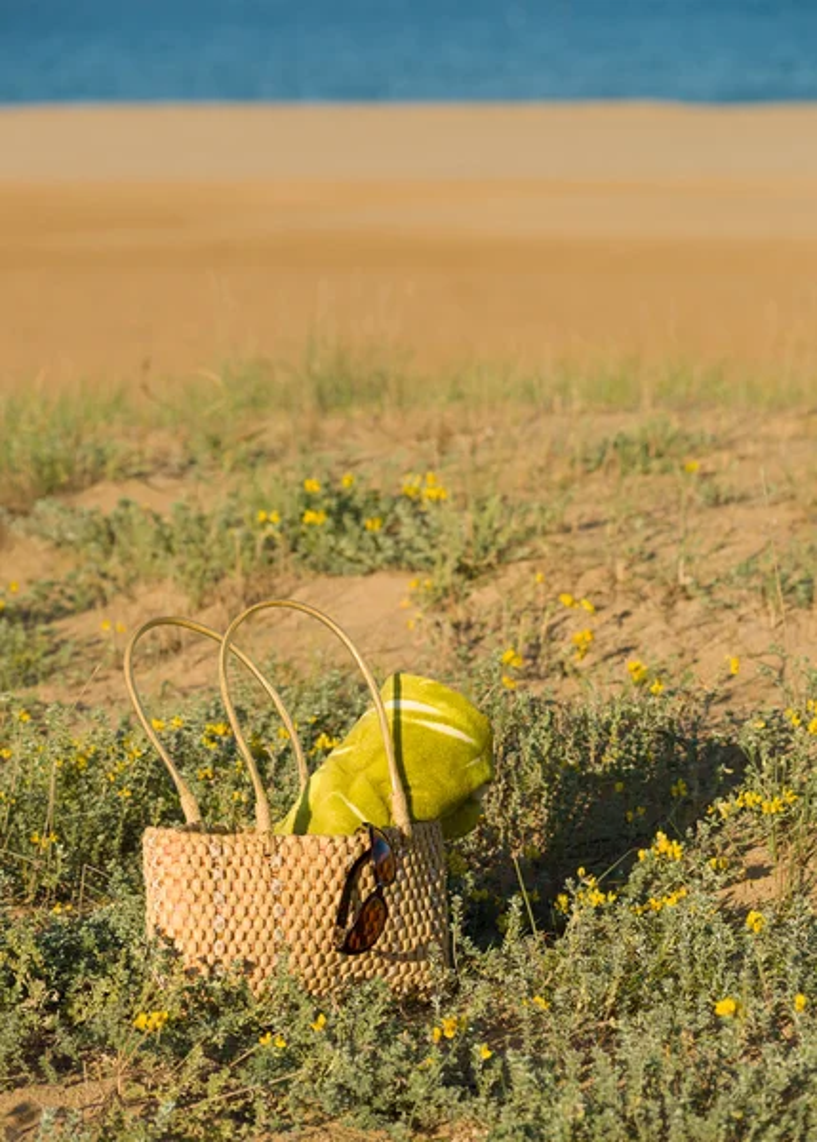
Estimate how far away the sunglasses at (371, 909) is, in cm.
589.1
